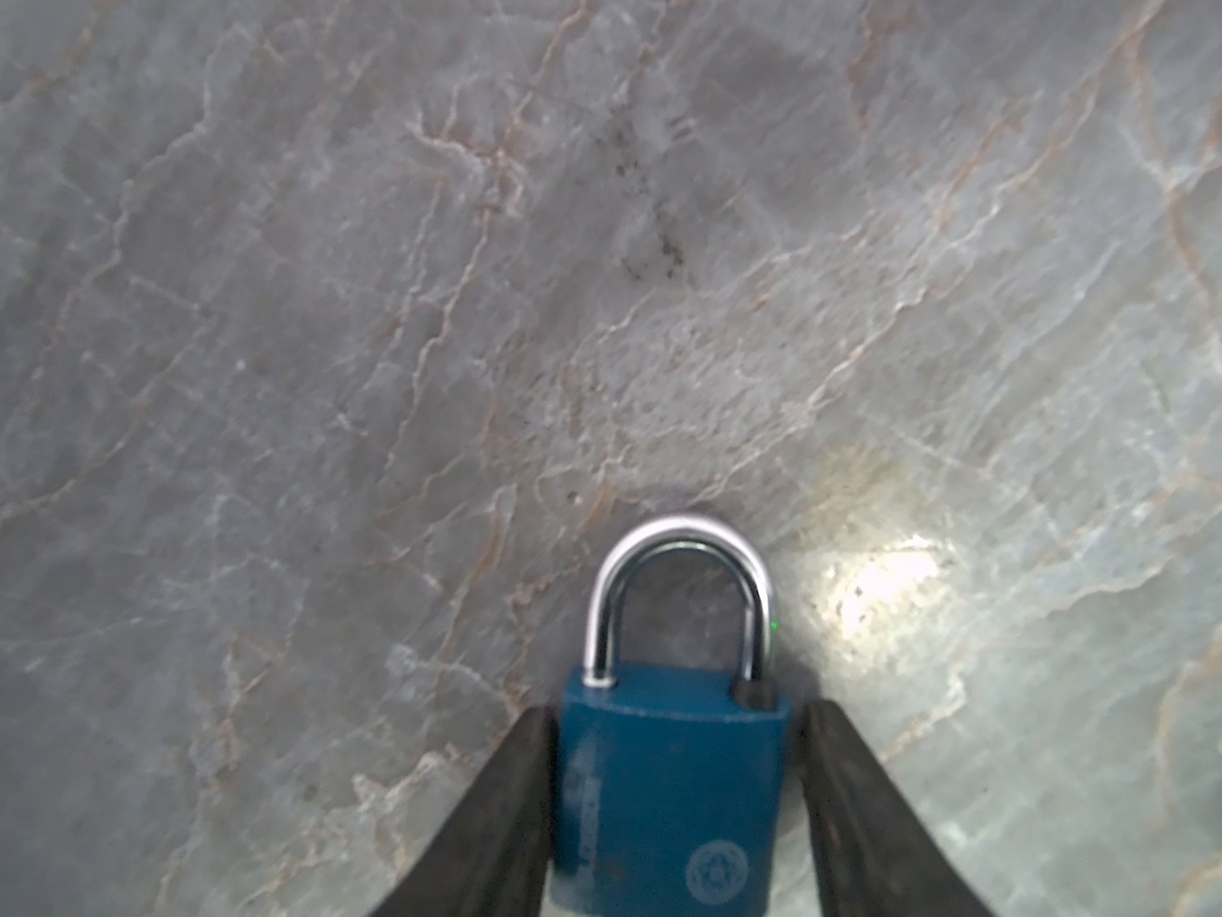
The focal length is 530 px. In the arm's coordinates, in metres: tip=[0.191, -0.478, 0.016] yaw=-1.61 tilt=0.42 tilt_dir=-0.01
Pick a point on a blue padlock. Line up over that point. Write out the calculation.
Blue padlock: at (669, 797)
Where the gripper would land: (665, 744)
Offset right in the image ≈ 0.001 m
Offset up in the image ≈ -0.001 m
Image right, in the arm's axes = (cos(yaw), sin(yaw)) = (cos(-1.61), sin(-1.61)) = (-0.039, -0.999)
Image up, in the arm's axes = (-sin(yaw), cos(yaw)) = (0.999, -0.039)
Move = offset right × image right + offset up × image up = 0.001 × (-0.039, -0.999) + (-0.001) × (0.999, -0.039) = (-0.001, -0.001) m
Goal = tip + move = (0.191, -0.478) + (-0.001, -0.001) = (0.190, -0.479) m
Distance to move = √((-0.001)² + (-0.001)²) = 0.001 m
Lined up before moving (within 0.02 m)? 0.001 < 0.02, so yes
